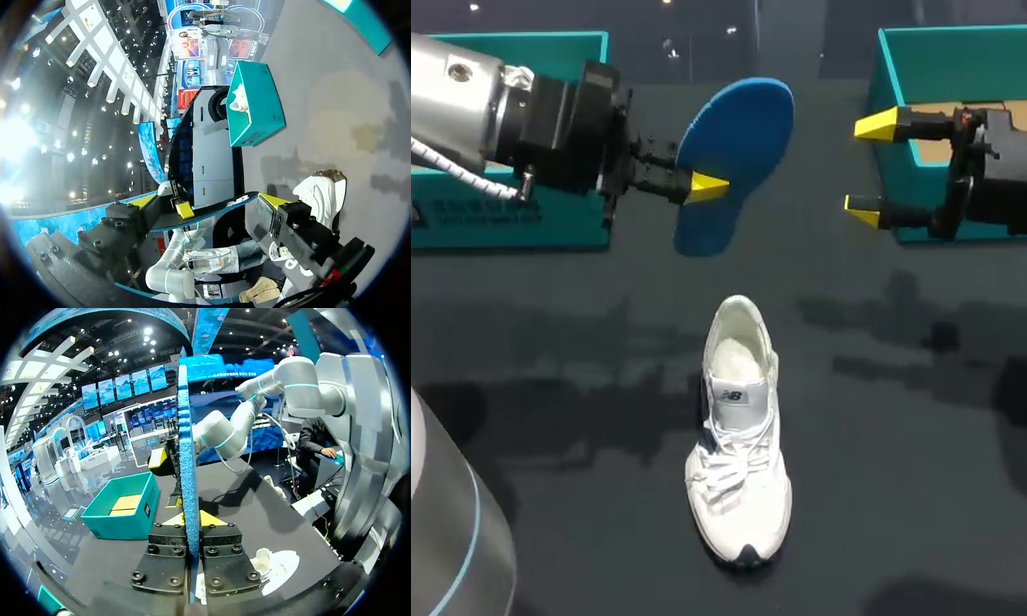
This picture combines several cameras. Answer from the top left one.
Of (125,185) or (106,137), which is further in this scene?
(125,185)

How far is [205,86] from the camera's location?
3120 mm

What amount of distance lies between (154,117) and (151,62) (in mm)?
3386

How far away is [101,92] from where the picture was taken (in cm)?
414.1

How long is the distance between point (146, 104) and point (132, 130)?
5.005ft

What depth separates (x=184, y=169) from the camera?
2.795 meters

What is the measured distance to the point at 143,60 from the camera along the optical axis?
590.9cm

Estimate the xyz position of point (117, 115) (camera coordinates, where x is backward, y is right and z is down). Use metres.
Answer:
(-5.203, -4.248, -1.492)

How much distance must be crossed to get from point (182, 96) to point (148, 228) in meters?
6.829

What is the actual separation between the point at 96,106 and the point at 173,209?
6.199 m

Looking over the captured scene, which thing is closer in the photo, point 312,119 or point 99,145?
point 312,119

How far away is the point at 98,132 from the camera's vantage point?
4.330m

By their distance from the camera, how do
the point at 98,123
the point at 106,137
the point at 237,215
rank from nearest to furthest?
the point at 237,215
the point at 98,123
the point at 106,137

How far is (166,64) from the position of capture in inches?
261.60

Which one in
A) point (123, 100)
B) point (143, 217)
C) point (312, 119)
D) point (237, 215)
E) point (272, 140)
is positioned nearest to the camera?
point (143, 217)

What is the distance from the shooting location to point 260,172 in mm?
692

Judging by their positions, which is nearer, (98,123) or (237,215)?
(237,215)

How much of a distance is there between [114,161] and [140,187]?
1971 millimetres

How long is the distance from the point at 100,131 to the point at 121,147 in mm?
1397

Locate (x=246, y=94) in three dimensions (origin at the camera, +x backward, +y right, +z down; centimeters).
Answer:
(-44.1, 13.3, -18.7)

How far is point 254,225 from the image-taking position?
2.443 feet

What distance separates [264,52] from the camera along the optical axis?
47.3 cm

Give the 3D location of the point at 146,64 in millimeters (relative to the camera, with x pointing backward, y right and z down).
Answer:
(-6150, -3511, -4720)
